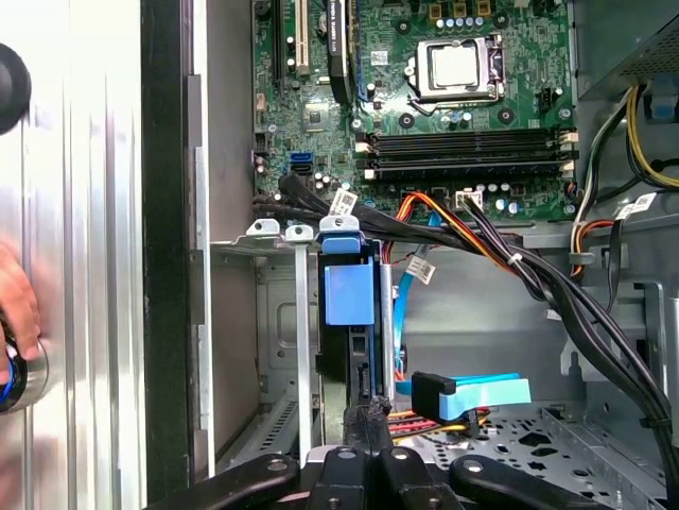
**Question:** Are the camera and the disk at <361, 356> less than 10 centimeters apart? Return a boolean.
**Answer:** False

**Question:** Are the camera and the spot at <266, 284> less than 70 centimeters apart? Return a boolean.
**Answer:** True

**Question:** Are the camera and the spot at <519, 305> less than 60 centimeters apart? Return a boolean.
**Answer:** True

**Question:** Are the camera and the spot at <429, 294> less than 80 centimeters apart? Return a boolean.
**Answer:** True

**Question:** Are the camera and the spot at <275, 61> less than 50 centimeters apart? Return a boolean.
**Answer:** True

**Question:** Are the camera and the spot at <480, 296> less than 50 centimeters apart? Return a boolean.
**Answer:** True

